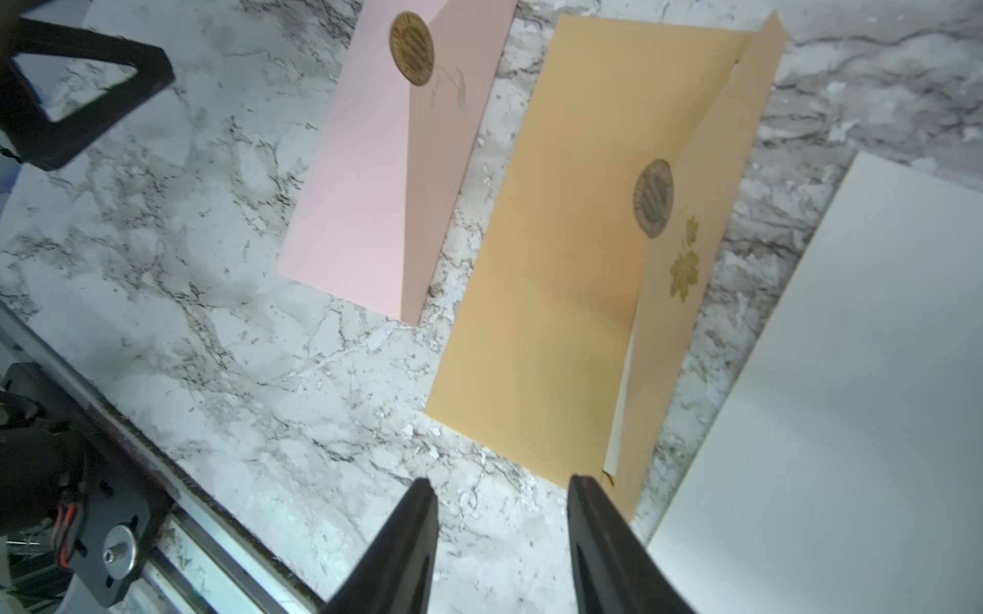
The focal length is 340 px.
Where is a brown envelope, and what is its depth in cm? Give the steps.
Position in the image: (646, 94)
Opposite edges: (498, 199), (711, 270)
Size in the image = sqrt((711 - 498)^2 + (270 - 199)^2) = 225 px
Physical size ≈ 10.8 cm
Depth = focal length * physical size / size in the image = 340 * 10.8 / 225 = 16.3 cm
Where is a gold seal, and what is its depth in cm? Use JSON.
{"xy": [411, 43], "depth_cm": 15.0}
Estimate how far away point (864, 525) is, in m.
0.133
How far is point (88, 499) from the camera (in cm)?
22.7
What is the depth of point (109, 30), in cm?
31.2
